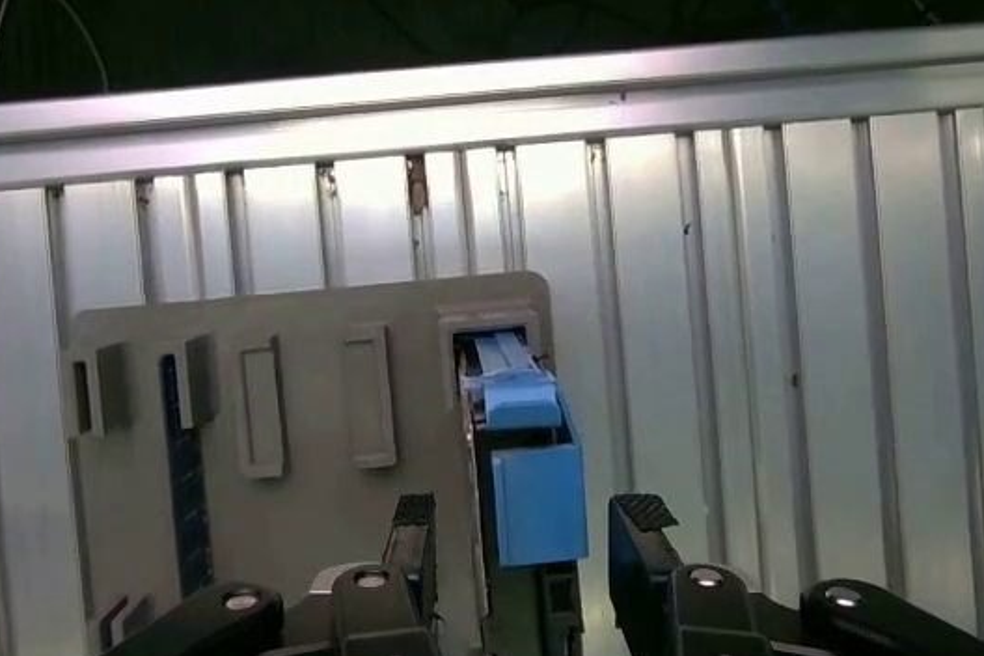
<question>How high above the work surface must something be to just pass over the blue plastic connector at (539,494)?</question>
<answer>0.163 m</answer>
